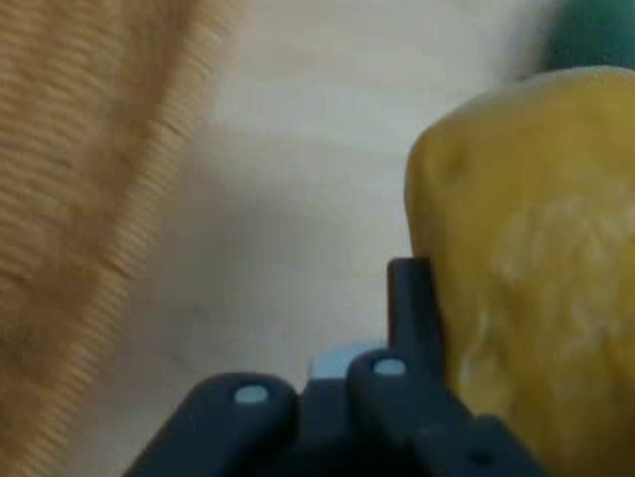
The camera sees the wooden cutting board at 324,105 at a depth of 0.44m.
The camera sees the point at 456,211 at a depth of 0.17m.
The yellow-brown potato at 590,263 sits 0.17m from the camera.
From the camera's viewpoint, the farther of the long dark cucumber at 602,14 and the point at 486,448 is the long dark cucumber at 602,14.
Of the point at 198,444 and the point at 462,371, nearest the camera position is the point at 198,444.
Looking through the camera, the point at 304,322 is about 0.41m away.
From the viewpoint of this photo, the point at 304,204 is 0.43m away.
